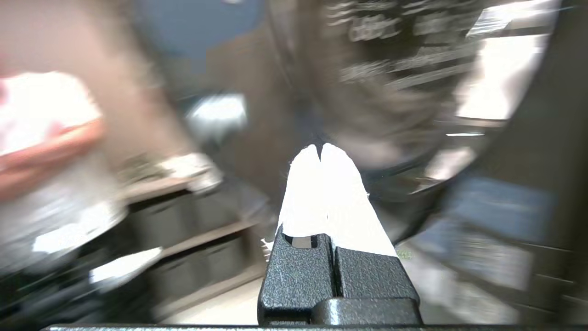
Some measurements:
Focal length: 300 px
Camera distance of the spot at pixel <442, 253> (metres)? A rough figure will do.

About 0.65 m

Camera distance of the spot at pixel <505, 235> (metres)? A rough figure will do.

About 0.53 m

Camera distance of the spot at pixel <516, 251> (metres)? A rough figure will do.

About 0.52 m

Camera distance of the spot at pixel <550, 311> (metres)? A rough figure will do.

About 0.53 m

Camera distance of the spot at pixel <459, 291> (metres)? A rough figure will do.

About 0.65 m

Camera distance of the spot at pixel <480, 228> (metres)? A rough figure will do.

About 0.56 m

